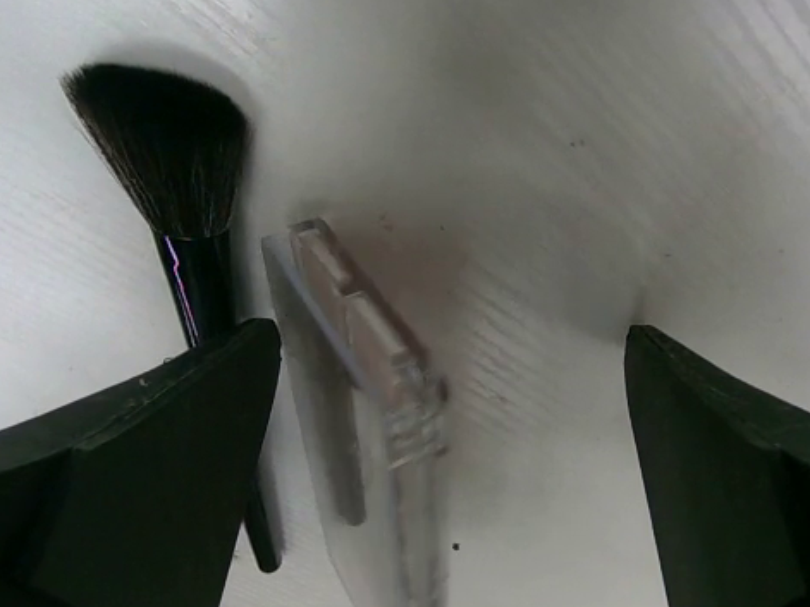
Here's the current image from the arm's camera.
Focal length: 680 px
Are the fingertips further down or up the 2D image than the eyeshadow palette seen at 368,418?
up
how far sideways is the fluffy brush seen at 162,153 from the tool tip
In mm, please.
48 millimeters left
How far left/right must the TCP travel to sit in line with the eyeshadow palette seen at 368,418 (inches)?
0.7 inches left
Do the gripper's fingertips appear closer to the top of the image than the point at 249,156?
no
